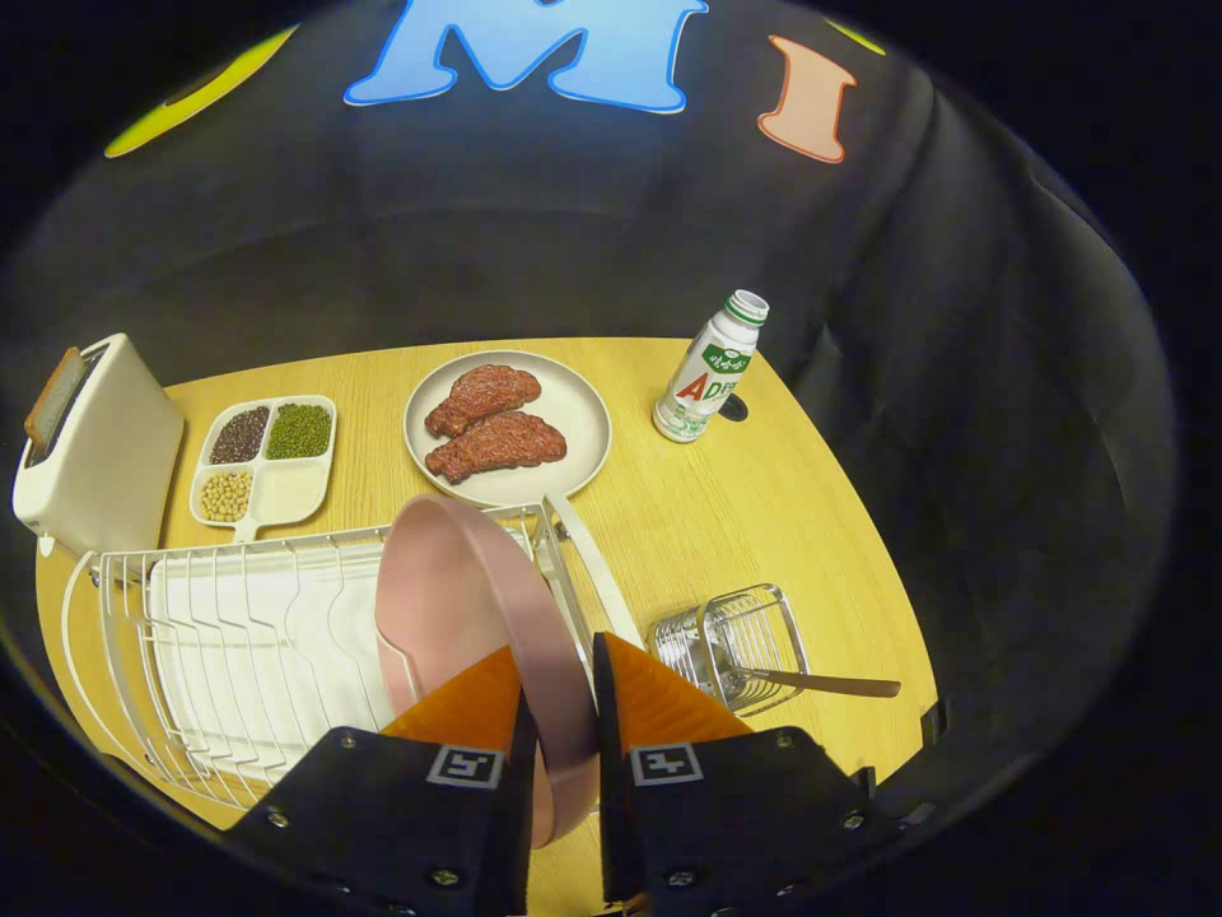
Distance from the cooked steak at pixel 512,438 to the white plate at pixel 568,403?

9.3 centimeters.

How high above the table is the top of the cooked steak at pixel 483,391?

2.9 centimeters.

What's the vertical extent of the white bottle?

19.6 centimeters.

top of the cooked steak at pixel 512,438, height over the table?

2.8 centimeters.

